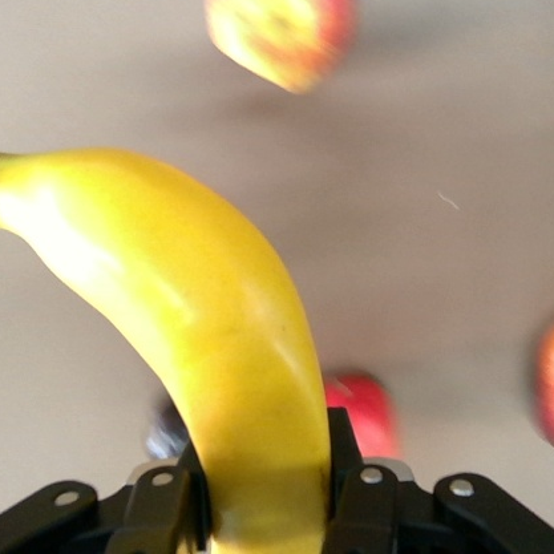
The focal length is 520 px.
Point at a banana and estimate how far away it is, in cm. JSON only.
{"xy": [170, 262], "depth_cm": 10.5}
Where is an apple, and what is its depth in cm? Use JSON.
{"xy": [280, 9], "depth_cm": 24.2}
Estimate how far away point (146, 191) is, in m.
0.110
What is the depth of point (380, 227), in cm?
35.6
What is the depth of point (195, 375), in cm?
10.7
